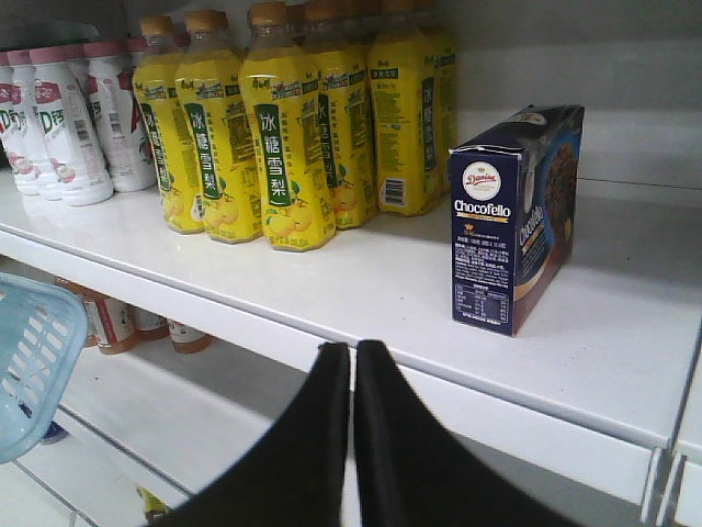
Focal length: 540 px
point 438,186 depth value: 58.6 cm
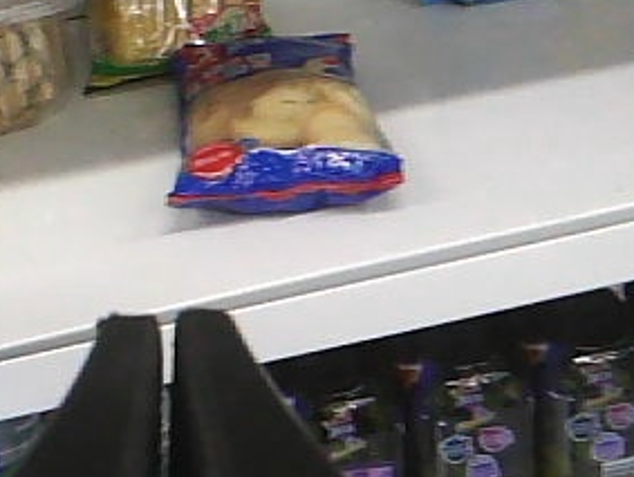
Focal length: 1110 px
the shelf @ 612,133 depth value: 62.5 cm
